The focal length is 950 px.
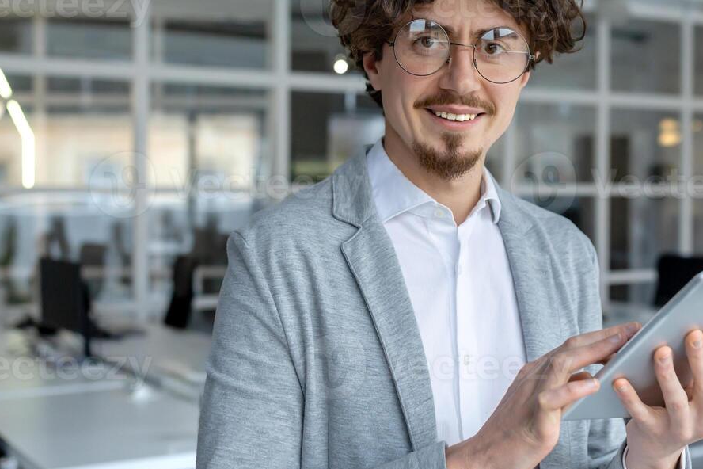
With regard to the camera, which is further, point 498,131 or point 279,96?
point 279,96

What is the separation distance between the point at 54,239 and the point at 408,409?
5.91 metres

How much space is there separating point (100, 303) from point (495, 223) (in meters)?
5.82

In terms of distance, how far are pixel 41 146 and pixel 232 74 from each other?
149 centimetres

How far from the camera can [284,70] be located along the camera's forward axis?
24.3 ft

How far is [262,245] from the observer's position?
121 centimetres

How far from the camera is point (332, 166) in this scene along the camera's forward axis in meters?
7.70

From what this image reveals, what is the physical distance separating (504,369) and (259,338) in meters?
0.37

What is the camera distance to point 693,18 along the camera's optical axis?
9.55m

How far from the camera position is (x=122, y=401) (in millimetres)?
4230

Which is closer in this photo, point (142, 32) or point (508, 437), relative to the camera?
point (508, 437)

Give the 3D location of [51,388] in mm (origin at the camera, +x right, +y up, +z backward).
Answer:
(-1392, -713, -4495)

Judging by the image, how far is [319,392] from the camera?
1.19m

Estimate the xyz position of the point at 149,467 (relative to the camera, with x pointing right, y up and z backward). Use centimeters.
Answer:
(-69, -79, -329)

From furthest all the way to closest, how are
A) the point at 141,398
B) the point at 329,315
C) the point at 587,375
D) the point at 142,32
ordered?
1. the point at 142,32
2. the point at 141,398
3. the point at 329,315
4. the point at 587,375

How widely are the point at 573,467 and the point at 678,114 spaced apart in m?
8.89

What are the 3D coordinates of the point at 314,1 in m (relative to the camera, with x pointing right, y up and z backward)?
(-0.29, 1.85, -7.53)

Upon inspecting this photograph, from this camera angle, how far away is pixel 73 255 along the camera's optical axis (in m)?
6.75

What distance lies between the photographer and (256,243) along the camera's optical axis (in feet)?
3.99

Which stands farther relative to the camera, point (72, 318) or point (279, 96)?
point (279, 96)

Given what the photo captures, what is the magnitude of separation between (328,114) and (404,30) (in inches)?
255

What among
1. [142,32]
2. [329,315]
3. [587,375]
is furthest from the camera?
[142,32]

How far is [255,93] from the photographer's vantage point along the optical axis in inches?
291
